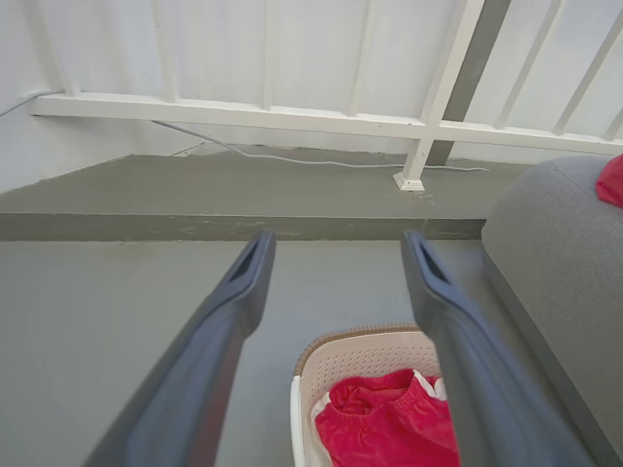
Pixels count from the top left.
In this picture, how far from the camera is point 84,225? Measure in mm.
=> Estimated at 670 millimeters.
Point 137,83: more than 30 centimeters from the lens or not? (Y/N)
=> Y
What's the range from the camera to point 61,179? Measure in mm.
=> Around 727 millimeters.
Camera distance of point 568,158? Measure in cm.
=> That's 54.0 centimeters.
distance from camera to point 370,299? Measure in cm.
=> I'd say 66.3 centimeters.
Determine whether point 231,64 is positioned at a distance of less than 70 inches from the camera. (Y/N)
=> Y
